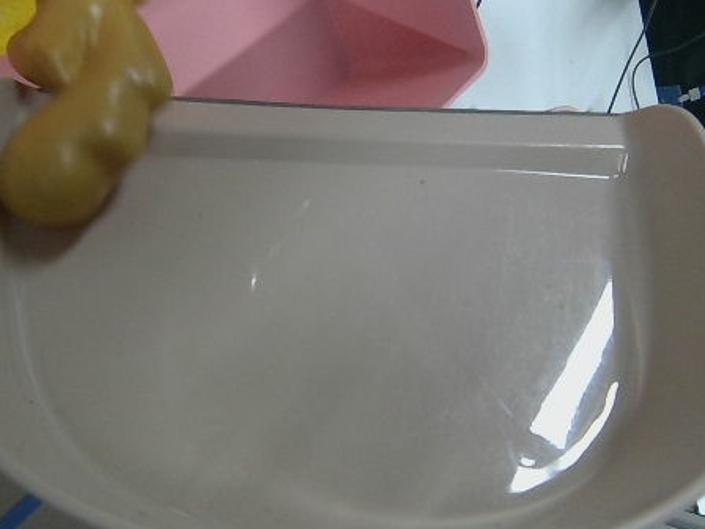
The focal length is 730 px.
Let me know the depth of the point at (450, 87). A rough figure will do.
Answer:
43 cm.
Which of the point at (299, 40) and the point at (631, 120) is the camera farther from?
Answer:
The point at (299, 40).
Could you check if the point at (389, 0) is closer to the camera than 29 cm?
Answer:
No.
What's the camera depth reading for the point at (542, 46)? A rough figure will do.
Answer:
89 cm.
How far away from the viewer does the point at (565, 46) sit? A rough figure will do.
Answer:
93 cm.
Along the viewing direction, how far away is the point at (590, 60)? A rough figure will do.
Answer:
99 cm.
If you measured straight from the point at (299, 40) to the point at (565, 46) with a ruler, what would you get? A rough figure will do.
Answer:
58 cm.
